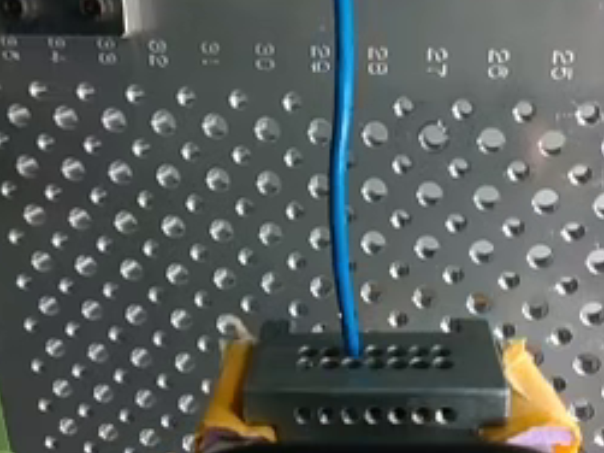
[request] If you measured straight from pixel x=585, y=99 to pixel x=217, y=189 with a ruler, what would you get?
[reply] About 14 cm, straight-line.
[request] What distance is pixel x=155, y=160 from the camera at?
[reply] I'd say 28 cm.
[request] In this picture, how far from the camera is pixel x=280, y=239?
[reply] Somewhere near 28 cm.
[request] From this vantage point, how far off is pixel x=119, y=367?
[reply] It's 32 cm away.
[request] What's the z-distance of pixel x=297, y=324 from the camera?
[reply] About 29 cm from the camera.
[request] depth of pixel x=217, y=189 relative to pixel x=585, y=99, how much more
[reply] Close to 5 cm.
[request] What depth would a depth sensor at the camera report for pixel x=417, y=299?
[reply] It's about 27 cm away.
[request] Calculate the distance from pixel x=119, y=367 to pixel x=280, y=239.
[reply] Close to 10 cm.
